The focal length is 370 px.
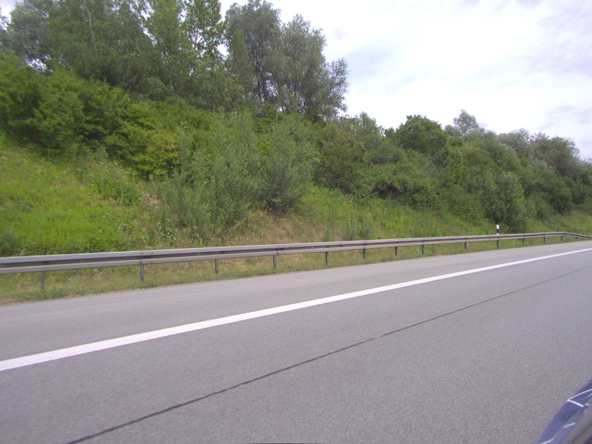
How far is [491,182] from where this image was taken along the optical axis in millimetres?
33386

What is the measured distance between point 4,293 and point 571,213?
202ft

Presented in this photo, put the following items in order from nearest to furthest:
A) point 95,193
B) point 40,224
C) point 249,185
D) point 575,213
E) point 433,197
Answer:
1. point 40,224
2. point 95,193
3. point 249,185
4. point 433,197
5. point 575,213

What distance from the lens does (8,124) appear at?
50.2 ft

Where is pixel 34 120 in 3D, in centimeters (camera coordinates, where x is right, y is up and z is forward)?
(-1037, 386, 1416)

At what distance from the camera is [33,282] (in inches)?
362

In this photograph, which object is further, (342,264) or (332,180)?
(332,180)

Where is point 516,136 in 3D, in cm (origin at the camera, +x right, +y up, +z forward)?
(3501, 1315, 5952)

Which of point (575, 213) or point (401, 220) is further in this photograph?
point (575, 213)

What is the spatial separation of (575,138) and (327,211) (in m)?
74.9

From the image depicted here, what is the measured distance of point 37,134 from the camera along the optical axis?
14970mm

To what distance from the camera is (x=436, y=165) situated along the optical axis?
101ft

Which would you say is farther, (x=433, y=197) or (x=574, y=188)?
(x=574, y=188)

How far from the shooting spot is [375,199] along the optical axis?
2493 centimetres

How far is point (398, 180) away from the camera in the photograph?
26.3 m

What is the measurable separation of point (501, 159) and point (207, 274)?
39.7 metres

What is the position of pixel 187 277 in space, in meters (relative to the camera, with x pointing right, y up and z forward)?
(-2.73, -1.33, 9.11)

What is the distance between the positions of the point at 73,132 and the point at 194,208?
7.10m

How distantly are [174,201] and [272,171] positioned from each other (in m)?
5.04

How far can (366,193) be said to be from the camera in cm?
2454

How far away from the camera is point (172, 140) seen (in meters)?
17.3

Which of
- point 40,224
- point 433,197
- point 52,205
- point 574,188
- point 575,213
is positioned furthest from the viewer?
point 574,188

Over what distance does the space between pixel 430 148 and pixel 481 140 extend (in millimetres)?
11755
